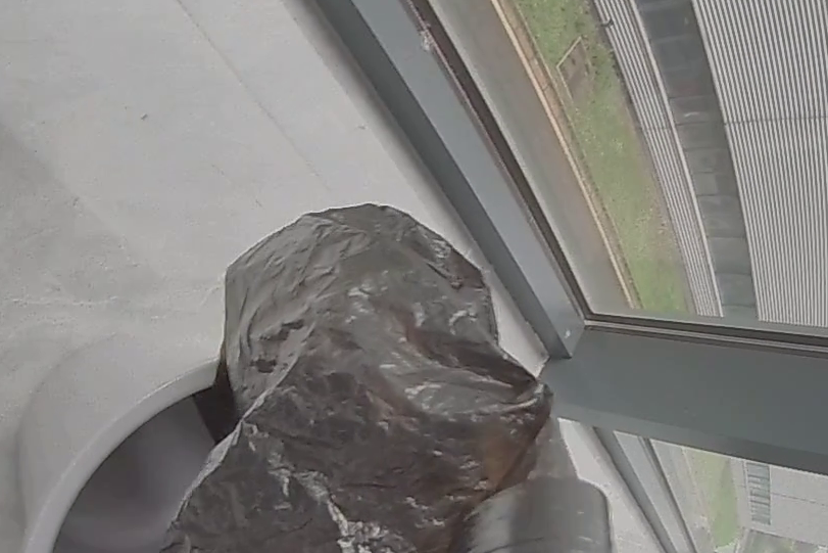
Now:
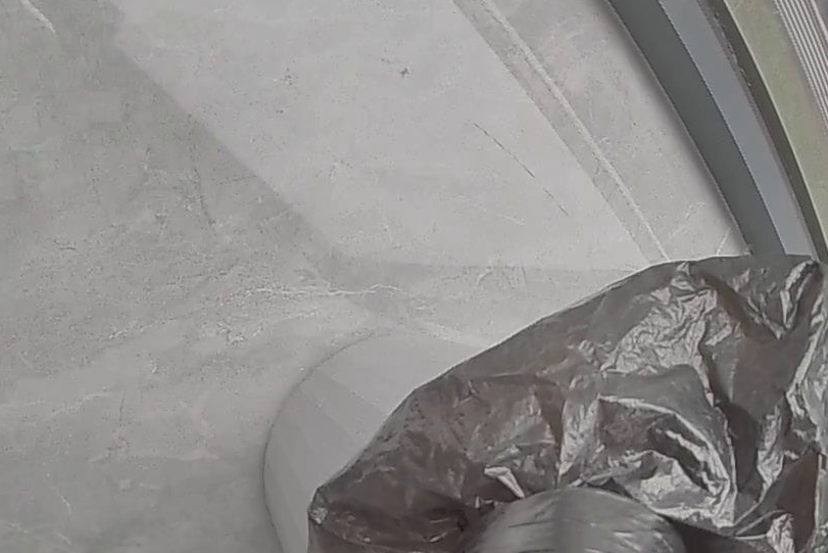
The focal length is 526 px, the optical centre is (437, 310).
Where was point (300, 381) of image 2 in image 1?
[49, 377]
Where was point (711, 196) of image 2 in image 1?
[448, 223]
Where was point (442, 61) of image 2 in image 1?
[181, 108]
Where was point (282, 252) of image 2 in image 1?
[33, 269]
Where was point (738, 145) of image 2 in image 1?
[468, 178]
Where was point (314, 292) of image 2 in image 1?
[60, 303]
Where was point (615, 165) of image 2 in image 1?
[346, 195]
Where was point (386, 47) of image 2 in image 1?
[130, 97]
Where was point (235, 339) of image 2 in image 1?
out of view
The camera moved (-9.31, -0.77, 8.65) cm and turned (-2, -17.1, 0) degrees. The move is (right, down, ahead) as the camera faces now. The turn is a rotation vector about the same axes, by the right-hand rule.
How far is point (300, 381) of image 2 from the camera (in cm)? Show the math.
Match in image 1: (49, 377)
Lens distortion: too large to triangulate
Depth ≈ 32.9 cm
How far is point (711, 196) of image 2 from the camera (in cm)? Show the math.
Match in image 1: (448, 223)
Lens distortion: too large to triangulate
Depth ≈ 53.0 cm
